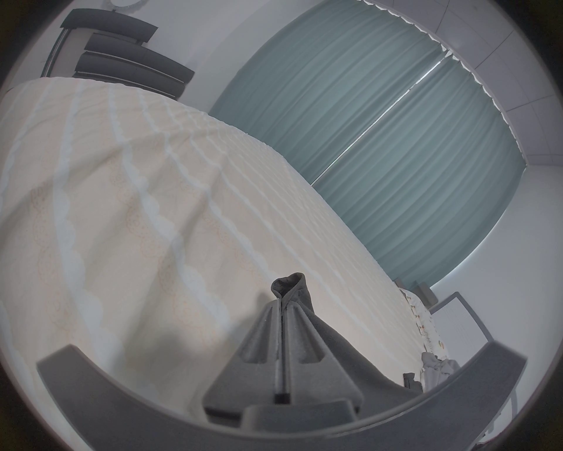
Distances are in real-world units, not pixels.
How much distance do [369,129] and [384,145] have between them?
0.600 ft

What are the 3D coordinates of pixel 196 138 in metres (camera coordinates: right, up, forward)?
(-0.181, 0.188, 0.275)

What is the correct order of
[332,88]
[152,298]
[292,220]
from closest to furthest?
1. [152,298]
2. [292,220]
3. [332,88]

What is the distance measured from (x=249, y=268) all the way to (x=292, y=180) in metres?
0.568

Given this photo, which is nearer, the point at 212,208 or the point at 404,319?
the point at 212,208

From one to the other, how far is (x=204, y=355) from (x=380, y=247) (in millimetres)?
1591

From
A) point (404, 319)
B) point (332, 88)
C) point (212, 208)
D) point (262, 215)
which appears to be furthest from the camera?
point (332, 88)

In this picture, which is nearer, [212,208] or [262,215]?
[212,208]

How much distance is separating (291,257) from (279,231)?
0.051 m

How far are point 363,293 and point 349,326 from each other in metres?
0.183

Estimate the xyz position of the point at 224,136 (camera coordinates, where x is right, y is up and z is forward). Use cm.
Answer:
(-17.7, 28.3, 42.6)

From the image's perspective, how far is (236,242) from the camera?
0.168m

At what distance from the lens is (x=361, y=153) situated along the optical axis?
3.811 feet

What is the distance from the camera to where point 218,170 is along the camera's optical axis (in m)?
0.248

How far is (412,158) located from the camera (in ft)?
3.274

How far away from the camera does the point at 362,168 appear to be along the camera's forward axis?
1.192m

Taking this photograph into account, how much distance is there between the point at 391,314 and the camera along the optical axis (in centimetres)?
42.1

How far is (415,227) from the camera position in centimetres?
113.7

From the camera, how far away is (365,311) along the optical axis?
288 millimetres

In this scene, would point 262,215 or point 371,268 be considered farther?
point 371,268

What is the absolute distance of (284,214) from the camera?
32.8 cm

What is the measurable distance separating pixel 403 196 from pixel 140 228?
1.597 m

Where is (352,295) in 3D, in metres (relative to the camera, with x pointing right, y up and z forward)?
(0.158, -0.152, 0.297)
